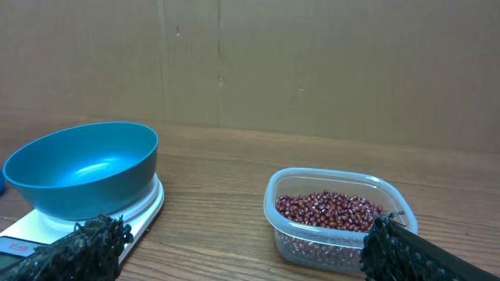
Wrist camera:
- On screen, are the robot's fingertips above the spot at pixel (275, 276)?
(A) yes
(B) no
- A
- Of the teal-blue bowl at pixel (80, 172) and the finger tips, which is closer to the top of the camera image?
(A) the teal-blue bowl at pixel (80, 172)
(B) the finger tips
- A
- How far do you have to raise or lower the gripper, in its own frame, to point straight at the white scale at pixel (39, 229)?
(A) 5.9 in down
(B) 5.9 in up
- A
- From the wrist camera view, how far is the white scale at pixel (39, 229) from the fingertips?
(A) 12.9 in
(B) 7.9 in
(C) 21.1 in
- A
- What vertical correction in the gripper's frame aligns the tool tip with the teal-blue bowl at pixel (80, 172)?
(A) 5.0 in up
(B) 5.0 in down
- B
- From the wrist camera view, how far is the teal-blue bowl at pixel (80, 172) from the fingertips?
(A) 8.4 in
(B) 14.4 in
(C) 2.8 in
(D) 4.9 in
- B
